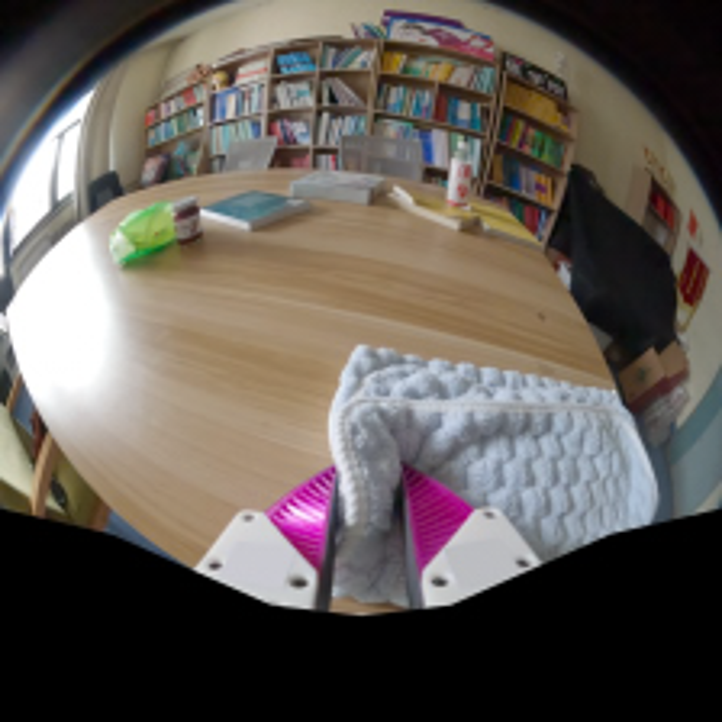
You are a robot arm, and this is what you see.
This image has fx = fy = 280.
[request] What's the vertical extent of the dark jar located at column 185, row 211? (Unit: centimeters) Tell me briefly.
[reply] As it sits, the dark jar located at column 185, row 211 is 8.9 centimeters tall.
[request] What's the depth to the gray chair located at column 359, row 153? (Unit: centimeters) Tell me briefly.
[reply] The depth of the gray chair located at column 359, row 153 is 119.5 centimeters.
